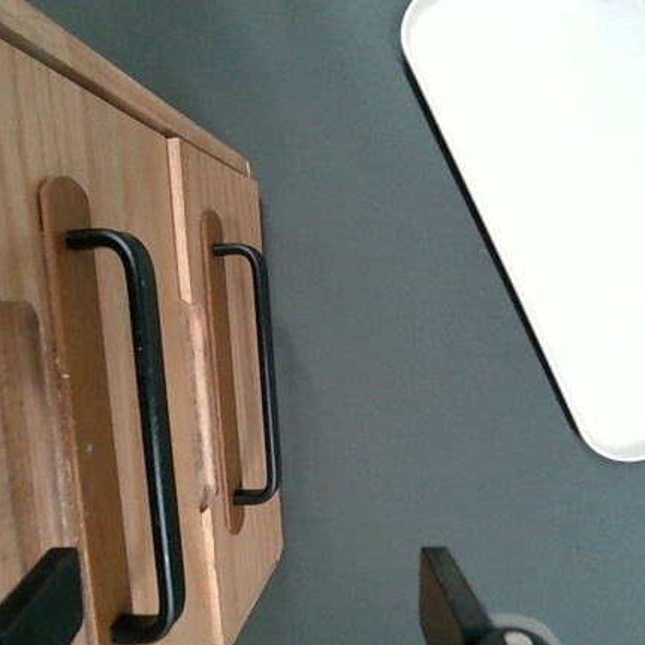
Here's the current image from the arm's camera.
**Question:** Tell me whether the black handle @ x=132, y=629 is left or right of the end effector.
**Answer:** Left

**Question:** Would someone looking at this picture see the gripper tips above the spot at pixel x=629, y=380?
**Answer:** No

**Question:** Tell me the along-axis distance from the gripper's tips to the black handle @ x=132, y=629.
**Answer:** Approximately 7.0 centimetres

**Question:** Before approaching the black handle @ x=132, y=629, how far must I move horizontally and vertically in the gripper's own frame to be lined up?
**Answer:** Left by 5.1 centimetres and down by 6.6 centimetres

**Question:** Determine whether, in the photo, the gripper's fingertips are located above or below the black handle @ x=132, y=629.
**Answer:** Above

